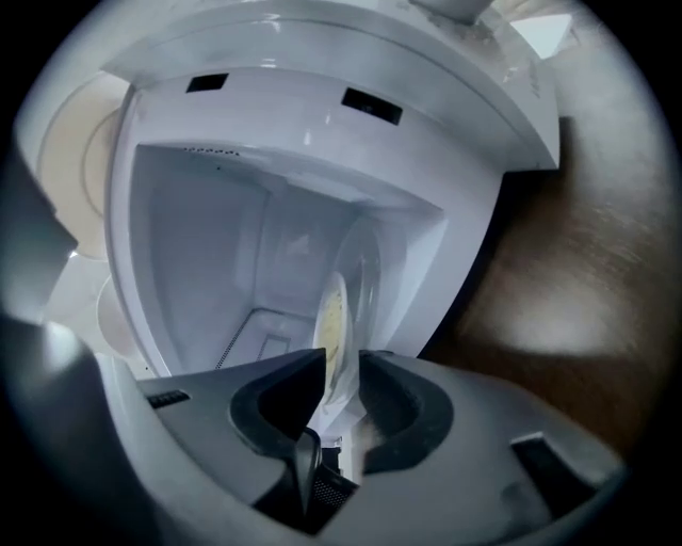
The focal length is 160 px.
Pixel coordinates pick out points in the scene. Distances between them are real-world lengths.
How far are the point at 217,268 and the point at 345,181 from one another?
204 millimetres

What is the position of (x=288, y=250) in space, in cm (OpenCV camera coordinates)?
(-11.0, -4.3, 32.0)

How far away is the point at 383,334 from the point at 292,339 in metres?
0.298

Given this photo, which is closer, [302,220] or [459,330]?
[459,330]

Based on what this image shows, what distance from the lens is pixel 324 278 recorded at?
1.164 feet

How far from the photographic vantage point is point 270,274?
334 mm

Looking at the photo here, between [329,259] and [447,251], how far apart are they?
278 mm

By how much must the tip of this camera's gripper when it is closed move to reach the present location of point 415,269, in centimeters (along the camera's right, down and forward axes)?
(4.7, -5.4, -2.4)

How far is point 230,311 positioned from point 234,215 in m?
0.163

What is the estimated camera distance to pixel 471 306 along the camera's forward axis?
0.283ft

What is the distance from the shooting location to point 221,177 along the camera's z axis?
127mm

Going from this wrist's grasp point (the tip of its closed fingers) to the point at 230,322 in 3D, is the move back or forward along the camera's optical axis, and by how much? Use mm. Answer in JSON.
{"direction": "forward", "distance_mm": 138}

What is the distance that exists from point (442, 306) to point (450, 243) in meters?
0.037

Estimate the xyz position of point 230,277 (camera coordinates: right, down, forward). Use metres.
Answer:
(-0.182, 0.011, 0.233)

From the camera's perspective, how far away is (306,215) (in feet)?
0.971

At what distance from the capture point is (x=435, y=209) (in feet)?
0.218

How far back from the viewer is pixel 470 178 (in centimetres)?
5.8

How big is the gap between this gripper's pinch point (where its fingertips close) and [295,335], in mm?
274

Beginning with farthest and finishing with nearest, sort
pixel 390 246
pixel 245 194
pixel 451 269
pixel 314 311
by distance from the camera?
1. pixel 314 311
2. pixel 245 194
3. pixel 390 246
4. pixel 451 269

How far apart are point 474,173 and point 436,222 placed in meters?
0.032

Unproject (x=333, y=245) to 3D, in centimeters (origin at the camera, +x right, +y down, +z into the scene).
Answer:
(-1.8, -5.1, 32.6)

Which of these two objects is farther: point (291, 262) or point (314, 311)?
point (314, 311)

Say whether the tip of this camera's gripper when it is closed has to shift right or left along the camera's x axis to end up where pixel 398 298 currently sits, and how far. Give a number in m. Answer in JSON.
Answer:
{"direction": "right", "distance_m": 0.040}

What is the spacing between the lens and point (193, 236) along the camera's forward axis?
118mm

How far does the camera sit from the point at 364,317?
127 millimetres

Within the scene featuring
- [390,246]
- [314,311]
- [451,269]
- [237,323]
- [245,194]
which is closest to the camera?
[451,269]

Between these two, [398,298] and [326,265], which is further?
[326,265]
